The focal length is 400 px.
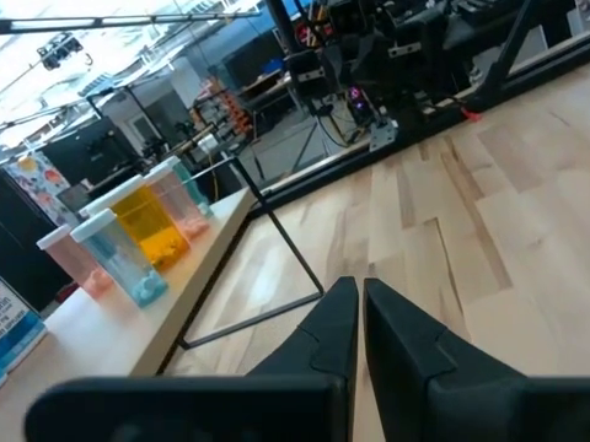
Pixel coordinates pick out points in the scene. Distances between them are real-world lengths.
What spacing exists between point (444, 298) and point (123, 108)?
4124 mm

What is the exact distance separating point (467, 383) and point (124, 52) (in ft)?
15.266

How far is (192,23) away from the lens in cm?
408.4

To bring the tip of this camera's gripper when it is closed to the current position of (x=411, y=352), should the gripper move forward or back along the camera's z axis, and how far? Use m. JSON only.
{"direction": "back", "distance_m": 0.045}

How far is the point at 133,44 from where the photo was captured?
13.240 ft

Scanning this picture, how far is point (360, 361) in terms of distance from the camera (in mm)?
290

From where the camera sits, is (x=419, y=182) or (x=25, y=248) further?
(x=25, y=248)

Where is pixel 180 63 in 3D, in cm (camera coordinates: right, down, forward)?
(-107.7, -149.0, 384.5)

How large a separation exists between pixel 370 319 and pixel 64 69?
4734mm

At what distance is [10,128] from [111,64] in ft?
3.771

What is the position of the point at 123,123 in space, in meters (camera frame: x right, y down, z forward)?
(-1.612, -0.923, 3.882)

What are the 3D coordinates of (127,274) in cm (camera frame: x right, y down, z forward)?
(-11.3, 3.6, 27.8)

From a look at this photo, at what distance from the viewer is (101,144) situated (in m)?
3.926

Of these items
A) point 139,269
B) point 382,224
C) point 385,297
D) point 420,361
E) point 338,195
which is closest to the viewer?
point 420,361

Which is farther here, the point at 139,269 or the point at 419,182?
the point at 419,182

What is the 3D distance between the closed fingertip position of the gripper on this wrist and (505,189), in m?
0.285

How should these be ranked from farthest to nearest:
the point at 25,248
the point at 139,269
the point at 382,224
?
the point at 25,248 → the point at 382,224 → the point at 139,269

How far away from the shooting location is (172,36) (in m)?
4.086

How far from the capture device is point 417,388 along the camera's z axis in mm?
60

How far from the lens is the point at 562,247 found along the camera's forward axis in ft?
0.842

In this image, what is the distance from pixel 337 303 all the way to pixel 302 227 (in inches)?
16.56

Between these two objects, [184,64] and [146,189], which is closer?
[146,189]

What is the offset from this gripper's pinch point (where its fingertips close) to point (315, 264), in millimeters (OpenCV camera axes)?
(4, 26, 315)

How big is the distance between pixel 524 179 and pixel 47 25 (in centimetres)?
462.3

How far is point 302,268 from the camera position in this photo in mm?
428

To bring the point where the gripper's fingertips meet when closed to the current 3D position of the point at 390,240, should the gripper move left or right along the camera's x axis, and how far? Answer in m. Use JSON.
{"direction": "right", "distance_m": 0.074}

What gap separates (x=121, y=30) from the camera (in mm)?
3975
